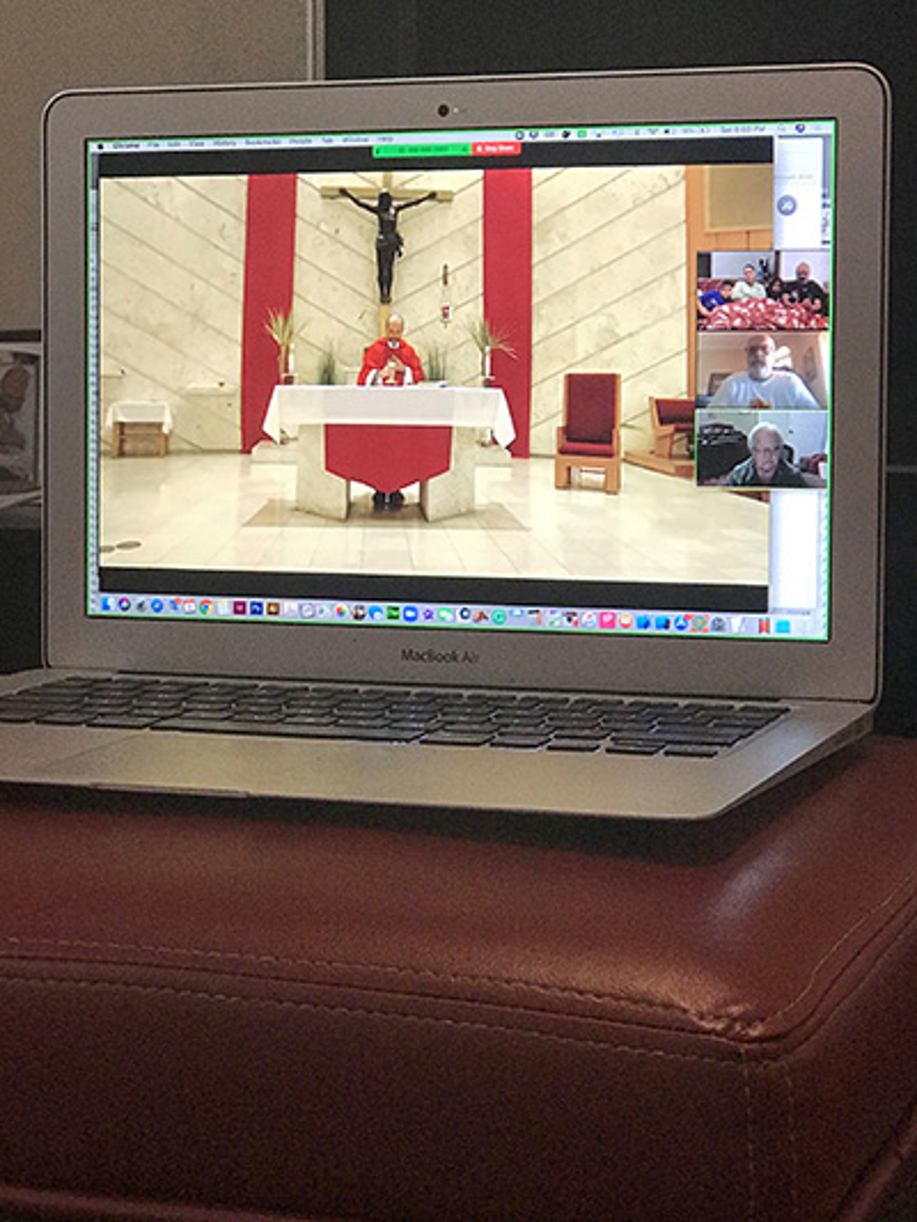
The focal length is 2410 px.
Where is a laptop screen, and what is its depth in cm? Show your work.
Location: (464, 377)
Endpoints: (92, 377), (828, 377)
Apparent size = 828 - 92 = 736 px
Physical size ≈ 28.5 cm
Depth = focal length * physical size / apparent size = 2410 * 28.5 / 736 = 93.3 cm
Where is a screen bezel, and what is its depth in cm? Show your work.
Location: (498, 649)
Endpoints: (51, 388), (883, 381)
Apparent size = sqrt((883 - 51)^2 + (388 - 381)^2) = 832 px
Physical size ≈ 32.3 cm
Depth = focal length * physical size / apparent size = 2410 * 32.3 / 832 = 93.6 cm
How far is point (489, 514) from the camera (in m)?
0.937
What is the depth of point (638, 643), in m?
0.928
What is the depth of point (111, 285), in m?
0.972
